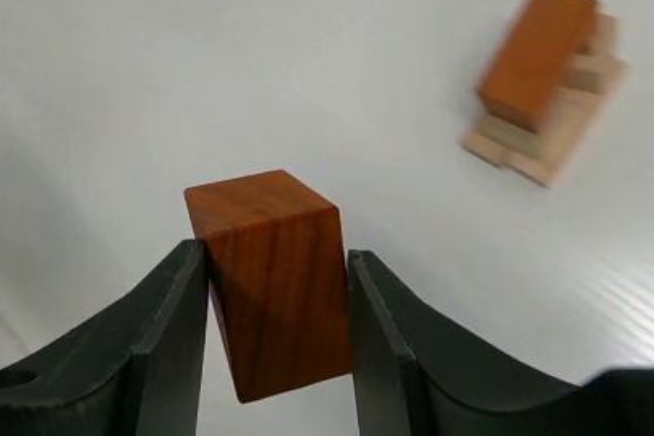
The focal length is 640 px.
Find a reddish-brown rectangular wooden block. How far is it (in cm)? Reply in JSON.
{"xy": [556, 23], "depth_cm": 28.2}
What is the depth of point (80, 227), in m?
0.468
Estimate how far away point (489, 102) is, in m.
0.292
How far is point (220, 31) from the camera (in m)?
0.452
